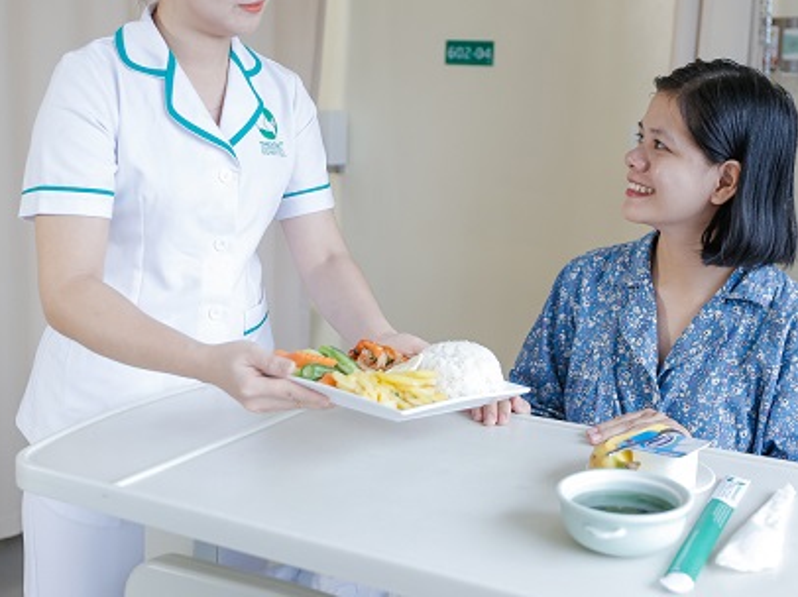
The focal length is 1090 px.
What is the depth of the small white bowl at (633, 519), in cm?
96.8
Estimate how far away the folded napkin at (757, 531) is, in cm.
95.8
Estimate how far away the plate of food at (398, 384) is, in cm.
125.7
